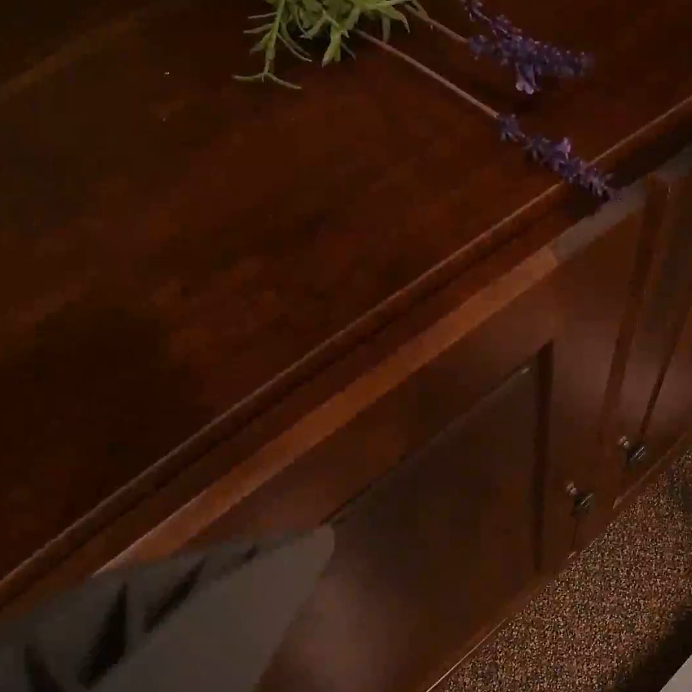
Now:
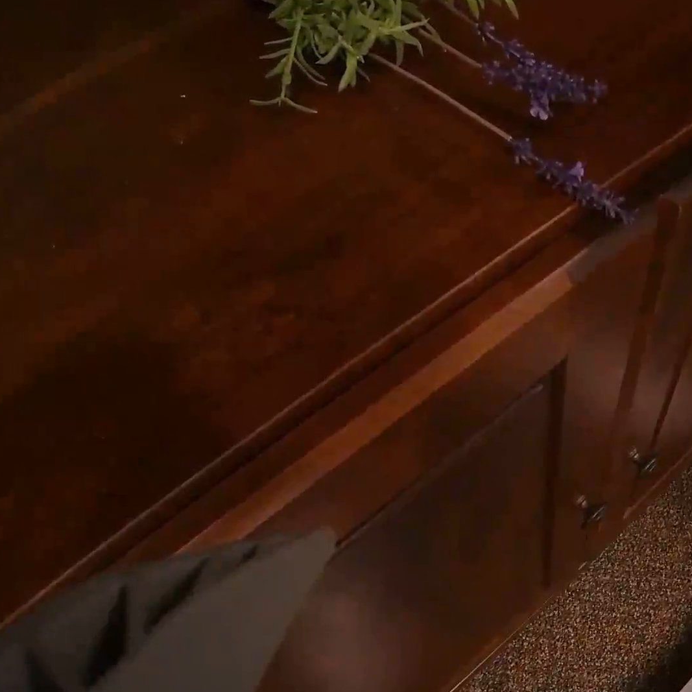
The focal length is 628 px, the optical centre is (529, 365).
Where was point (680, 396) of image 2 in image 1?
[670, 384]
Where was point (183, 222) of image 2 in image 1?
[164, 198]
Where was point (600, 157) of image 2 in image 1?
[587, 134]
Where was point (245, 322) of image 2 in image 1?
[224, 298]
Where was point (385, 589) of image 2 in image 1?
[370, 573]
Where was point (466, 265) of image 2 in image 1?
[450, 242]
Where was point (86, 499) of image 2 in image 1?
[61, 477]
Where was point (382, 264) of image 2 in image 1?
[365, 241]
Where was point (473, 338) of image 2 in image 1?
[457, 316]
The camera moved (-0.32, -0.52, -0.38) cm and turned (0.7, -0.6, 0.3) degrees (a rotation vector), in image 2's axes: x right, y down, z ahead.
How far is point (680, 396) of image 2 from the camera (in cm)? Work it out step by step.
Same point in image 1: (670, 384)
Lens distortion: small
With the camera's turn undone = (670, 384) rotated by (-0.7, 0.6, -0.3) degrees = (677, 391)
Disparity in y = 391 − 396 = -5 px, too small to triangulate
Estimated depth ≈ 55.1 cm
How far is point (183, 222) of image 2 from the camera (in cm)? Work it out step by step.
Same point in image 1: (164, 198)
Lens distortion: too large to triangulate
Estimated depth ≈ 25.6 cm
